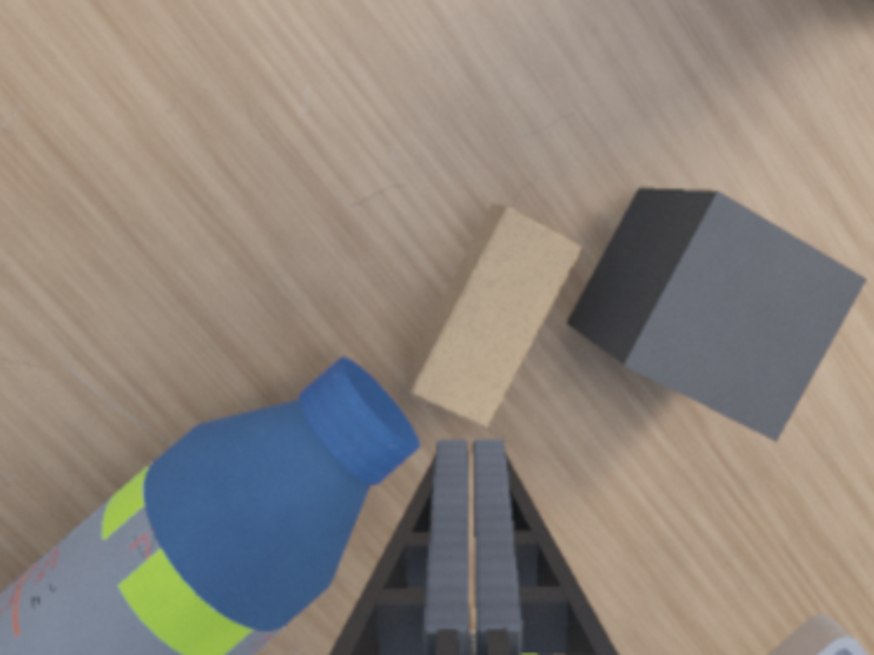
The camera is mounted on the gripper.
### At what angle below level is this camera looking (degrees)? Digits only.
76

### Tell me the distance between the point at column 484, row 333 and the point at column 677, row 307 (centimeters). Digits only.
4.9

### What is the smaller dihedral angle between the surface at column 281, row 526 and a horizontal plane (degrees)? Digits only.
27

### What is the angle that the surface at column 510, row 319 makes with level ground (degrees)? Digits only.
0

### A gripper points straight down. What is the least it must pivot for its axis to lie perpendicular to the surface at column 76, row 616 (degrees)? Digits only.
34

